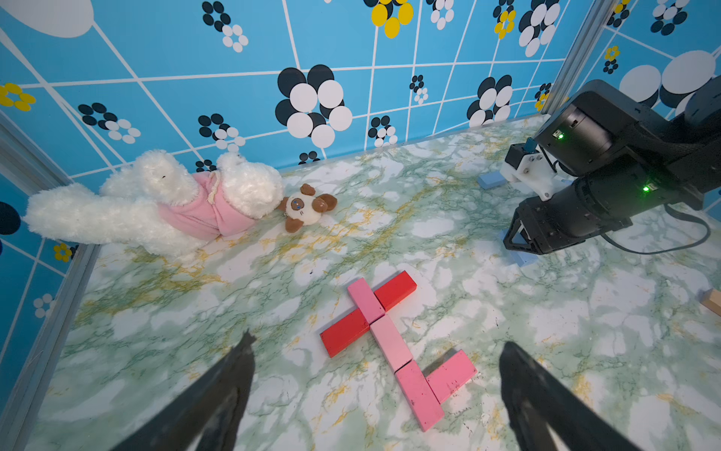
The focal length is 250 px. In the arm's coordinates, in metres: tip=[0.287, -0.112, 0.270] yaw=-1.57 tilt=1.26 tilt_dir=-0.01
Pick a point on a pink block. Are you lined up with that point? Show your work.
Pink block: pixel (451, 374)
Spot straight below the gripper: (365, 439)
Offset right in the picture ≈ 0.104 m
Offset up in the picture ≈ 0.056 m
Picture right, in the arm's axes = (cos(yaw), sin(yaw)) = (cos(-1.57), sin(-1.57)) = (0.001, -1.000)
Picture up, in the arm's axes = (-sin(yaw), cos(yaw)) = (1.000, 0.001)
Move = offset right × picture right + offset up × picture up = 0.104 × (0.001, -1.000) + 0.056 × (1.000, 0.001) = (0.056, -0.104) m
Goal = tip + move = (0.287, -0.112) + (0.056, -0.104) = (0.343, -0.216) m
Distance to move = √(0.056² + (-0.104)²) = 0.118 m
Lined up (within 0.02 m)? 0.118 ≥ 0.02, so no
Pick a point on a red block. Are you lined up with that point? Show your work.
Red block: pixel (397, 288)
Spot straight below the gripper: (365, 439)
Offset right in the picture ≈ 0.044 m
Offset up in the picture ≈ 0.163 m
Picture right, in the arm's axes = (cos(yaw), sin(yaw)) = (cos(-1.57), sin(-1.57)) = (0.001, -1.000)
Picture up, in the arm's axes = (-sin(yaw), cos(yaw)) = (1.000, 0.001)
Move = offset right × picture right + offset up × picture up = 0.044 × (0.001, -1.000) + 0.163 × (1.000, 0.001) = (0.163, -0.044) m
Goal = tip + move = (0.287, -0.112) + (0.163, -0.044) = (0.450, -0.156) m
Distance to move = √(0.163² + (-0.044)²) = 0.169 m
Lined up (within 0.02 m)? 0.169 ≥ 0.02, so no
